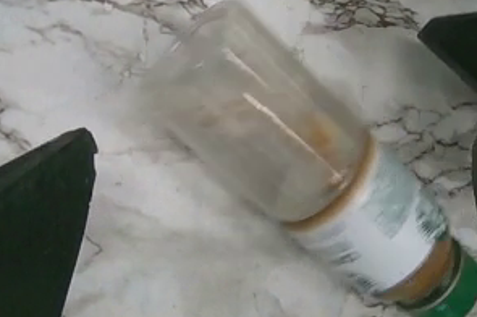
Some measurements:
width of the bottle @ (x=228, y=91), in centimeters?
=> 5.0 centimeters
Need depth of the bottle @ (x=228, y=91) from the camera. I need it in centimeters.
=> 24.4 centimeters
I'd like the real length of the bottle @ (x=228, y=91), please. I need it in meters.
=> 0.171 meters
